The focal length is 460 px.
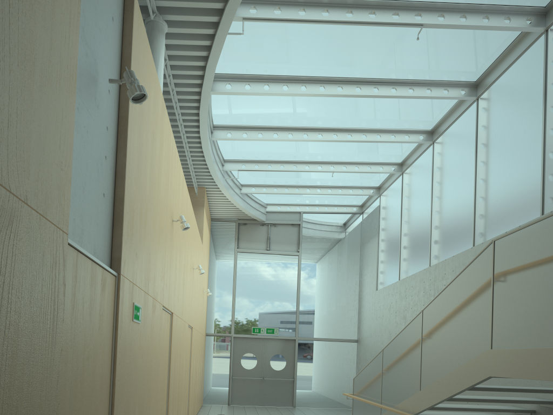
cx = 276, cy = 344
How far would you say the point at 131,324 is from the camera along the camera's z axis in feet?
12.0

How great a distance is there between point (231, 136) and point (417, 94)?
3.51 meters

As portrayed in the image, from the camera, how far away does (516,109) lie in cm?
660

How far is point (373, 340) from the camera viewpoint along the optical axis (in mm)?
12693

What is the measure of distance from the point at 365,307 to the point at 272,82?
24.5ft

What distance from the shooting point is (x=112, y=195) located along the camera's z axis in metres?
3.22

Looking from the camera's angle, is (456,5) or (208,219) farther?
(208,219)

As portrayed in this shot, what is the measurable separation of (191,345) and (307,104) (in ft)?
16.3

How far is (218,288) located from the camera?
1400 cm

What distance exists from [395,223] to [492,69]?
14.7 feet

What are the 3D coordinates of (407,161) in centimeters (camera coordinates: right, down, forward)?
(307, -429, 1072)

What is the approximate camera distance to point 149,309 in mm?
4411

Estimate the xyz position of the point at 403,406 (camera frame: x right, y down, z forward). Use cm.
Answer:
(171, 82, 617)

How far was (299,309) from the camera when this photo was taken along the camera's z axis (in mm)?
14230

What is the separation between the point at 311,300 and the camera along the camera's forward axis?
1427 centimetres

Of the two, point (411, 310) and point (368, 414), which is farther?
point (411, 310)

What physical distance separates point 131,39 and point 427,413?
18.0 ft

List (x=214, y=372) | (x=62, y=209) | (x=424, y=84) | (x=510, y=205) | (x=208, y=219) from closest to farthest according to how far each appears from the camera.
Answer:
1. (x=62, y=209)
2. (x=510, y=205)
3. (x=424, y=84)
4. (x=208, y=219)
5. (x=214, y=372)

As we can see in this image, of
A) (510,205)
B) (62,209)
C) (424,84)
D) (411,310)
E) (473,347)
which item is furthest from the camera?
(411,310)

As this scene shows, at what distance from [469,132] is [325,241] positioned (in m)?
6.69

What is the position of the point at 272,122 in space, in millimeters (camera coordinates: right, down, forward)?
(-78, -4285, 8862)

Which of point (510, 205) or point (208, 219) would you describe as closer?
point (510, 205)

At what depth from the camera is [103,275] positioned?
9.63ft
